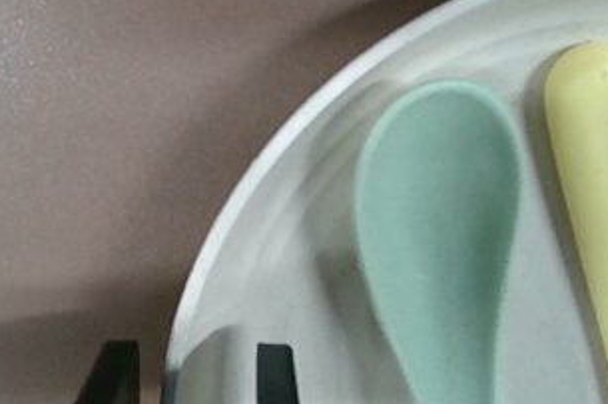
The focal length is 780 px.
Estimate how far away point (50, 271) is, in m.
0.174
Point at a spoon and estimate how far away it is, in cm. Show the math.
Location: (439, 166)
Edge pixels: (360, 258), (504, 274)
Size in pixels = sqrt((504 - 360)**2 + (274 - 258)**2) = 145 px
Actual size ~ 3.2 cm
Distance from the camera = focal length * actual size / size in pixels = 780 * 3.2 / 145 = 17.2 cm
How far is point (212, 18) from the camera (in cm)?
16.8
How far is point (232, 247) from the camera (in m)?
0.156
